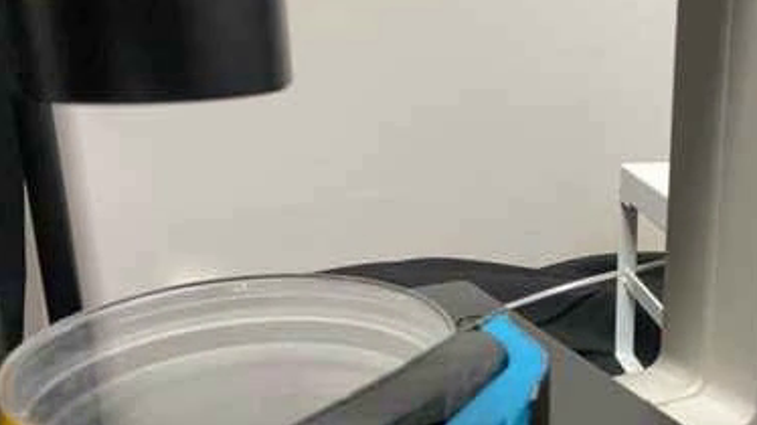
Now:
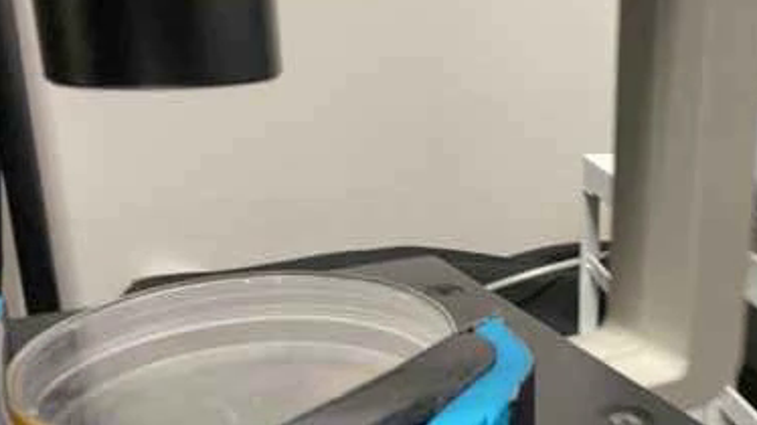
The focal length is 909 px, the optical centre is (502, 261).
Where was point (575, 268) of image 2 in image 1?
[611, 282]
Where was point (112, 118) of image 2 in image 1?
[137, 129]
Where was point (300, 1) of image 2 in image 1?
[328, 8]
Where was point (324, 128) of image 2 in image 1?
[352, 138]
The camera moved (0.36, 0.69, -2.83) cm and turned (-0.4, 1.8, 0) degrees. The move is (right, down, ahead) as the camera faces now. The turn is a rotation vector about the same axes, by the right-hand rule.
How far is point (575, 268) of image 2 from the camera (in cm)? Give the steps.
In image 1: (611, 282)
Lens distortion: small
Without the rotation = (611, 282) rotated by (0.4, -1.8, 0) degrees = (582, 276)
Disparity in y = 276 - 268 = 8 px, too small to triangulate
Depth by eye ≈ 83.8 cm
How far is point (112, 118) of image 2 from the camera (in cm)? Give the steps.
In image 1: (137, 129)
Lens distortion: small
Without the rotation = (137, 129) rotated by (0.4, -1.8, 0) degrees = (103, 121)
Disparity in x = 103 - 112 = -9 px, too small to triangulate
Depth by eye ≈ 86.0 cm
